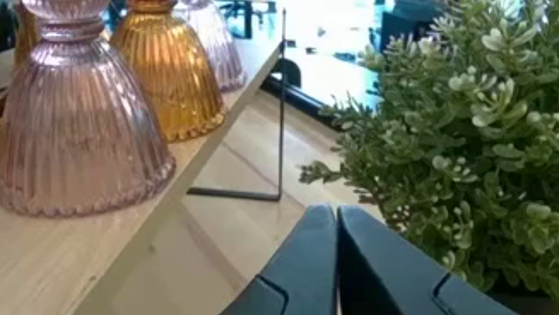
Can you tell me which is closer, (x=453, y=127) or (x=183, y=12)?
(x=453, y=127)

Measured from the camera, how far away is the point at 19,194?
19.3cm

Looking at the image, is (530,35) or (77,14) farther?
(530,35)

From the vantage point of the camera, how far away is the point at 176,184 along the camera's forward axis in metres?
0.222

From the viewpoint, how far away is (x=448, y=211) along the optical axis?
238 mm

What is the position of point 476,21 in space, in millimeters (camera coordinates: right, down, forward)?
(81, -56, 226)

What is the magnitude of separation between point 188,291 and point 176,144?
6.80 inches

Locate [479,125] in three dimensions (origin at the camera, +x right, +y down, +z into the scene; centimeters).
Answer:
(7.8, -1.2, 21.5)

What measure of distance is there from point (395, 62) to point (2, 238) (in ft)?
0.601

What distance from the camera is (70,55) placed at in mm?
194

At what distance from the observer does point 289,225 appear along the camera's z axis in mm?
481

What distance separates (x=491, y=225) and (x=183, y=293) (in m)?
0.237

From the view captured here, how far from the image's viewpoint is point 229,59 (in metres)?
0.337

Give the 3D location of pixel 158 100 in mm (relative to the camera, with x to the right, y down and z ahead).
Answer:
(-56, -27, 259)

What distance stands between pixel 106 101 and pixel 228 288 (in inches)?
9.12

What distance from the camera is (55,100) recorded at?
19.1 cm

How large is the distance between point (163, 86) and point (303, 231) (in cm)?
18.4

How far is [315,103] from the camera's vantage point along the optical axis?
722mm

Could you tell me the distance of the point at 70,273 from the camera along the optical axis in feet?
0.531

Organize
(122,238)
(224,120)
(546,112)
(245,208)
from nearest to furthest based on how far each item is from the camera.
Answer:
1. (122,238)
2. (546,112)
3. (224,120)
4. (245,208)

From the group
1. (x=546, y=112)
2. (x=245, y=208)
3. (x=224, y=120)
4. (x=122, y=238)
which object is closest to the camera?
(x=122, y=238)

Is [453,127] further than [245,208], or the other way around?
[245,208]

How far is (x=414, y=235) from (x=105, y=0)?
0.155 metres
